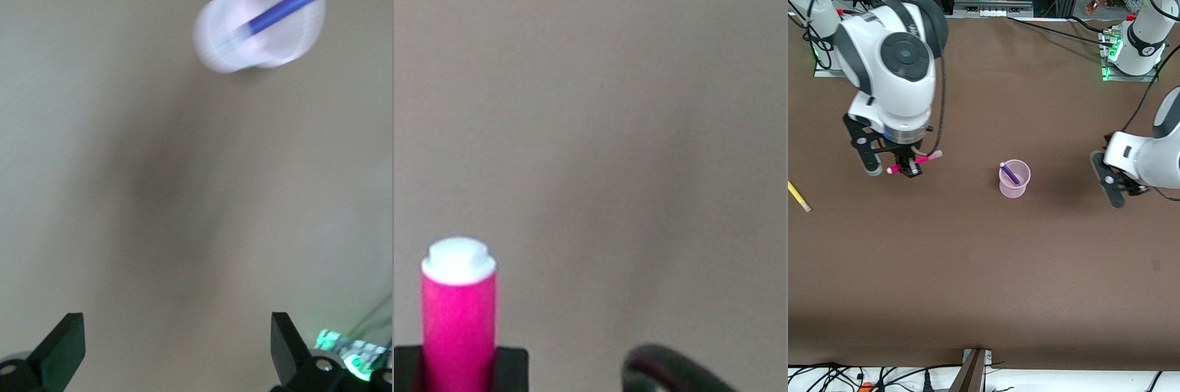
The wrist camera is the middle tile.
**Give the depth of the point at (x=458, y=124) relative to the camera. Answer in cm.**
46 cm

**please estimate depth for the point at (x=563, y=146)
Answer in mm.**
473 mm

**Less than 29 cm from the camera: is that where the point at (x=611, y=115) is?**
nope

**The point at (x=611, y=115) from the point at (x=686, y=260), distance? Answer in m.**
0.11 m

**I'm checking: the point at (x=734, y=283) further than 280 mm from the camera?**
yep

